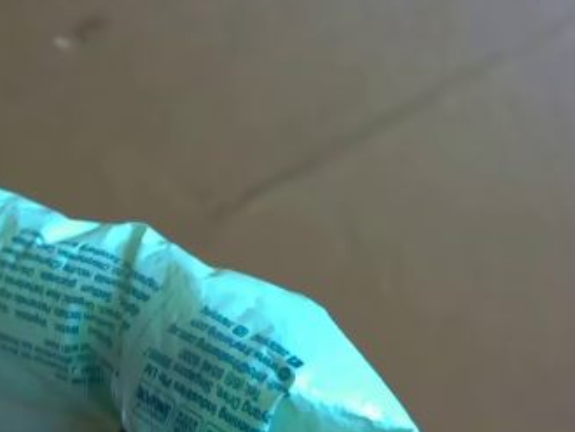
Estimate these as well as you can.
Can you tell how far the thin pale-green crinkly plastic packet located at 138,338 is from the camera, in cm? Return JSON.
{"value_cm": 8.1}

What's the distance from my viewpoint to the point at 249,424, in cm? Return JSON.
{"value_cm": 7.1}

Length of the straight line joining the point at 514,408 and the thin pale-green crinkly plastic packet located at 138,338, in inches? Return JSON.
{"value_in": 10.7}

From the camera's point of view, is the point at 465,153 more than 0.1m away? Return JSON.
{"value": true}

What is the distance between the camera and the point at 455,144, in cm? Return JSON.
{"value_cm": 26.7}

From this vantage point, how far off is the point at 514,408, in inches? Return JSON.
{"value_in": 12.0}

